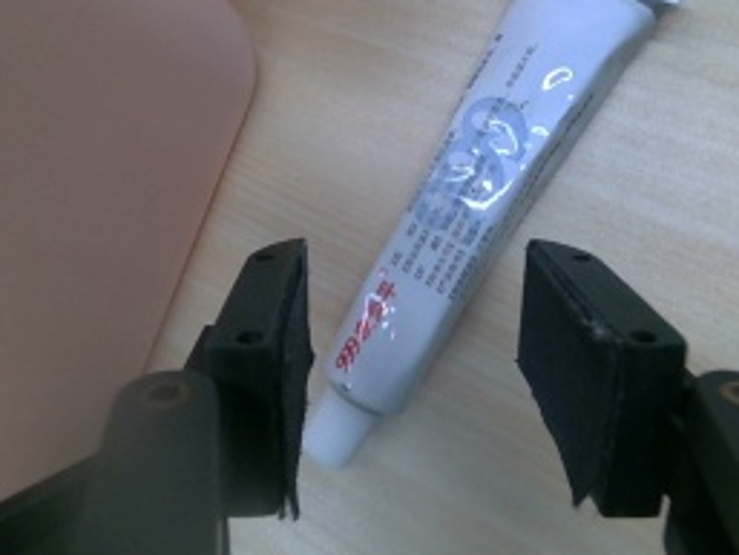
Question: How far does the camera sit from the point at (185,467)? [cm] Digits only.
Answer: 5.8

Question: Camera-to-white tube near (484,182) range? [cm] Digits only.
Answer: 13.1

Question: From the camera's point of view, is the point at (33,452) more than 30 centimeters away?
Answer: No

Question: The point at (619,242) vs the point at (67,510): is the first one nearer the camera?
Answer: No

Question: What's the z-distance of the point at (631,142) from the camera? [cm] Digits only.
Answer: 13.9

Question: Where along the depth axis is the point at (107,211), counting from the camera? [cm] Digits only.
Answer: 12.4

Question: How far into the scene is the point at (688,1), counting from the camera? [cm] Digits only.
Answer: 13.4

